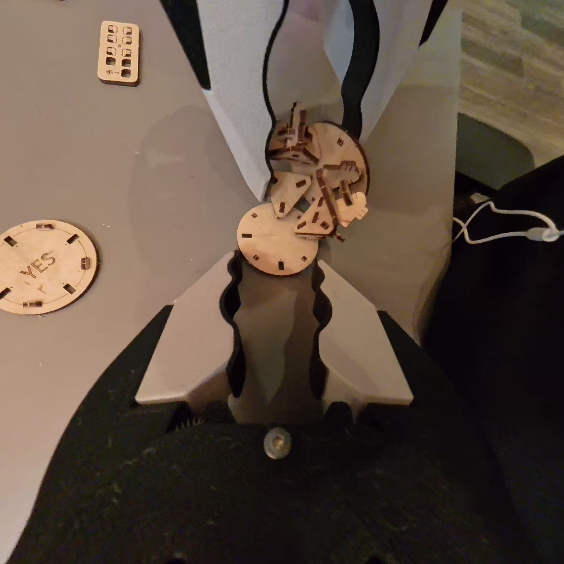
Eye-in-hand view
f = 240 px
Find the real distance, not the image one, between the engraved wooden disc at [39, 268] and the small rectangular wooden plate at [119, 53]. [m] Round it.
Approximately 0.16 m.

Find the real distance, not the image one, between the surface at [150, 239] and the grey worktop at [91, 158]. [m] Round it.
Approximately 0.07 m.

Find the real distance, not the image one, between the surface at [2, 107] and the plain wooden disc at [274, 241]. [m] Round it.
Approximately 0.19 m.

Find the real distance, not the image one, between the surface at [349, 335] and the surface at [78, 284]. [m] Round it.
Approximately 0.14 m.

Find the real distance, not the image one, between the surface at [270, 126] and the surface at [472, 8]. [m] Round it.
Approximately 2.60 m.

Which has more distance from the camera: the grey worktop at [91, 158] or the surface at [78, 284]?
The farther one is the grey worktop at [91, 158].

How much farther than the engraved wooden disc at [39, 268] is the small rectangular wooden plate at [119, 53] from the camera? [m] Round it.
My estimate is 0.04 m.

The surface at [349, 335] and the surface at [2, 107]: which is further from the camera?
The surface at [2, 107] is deeper.

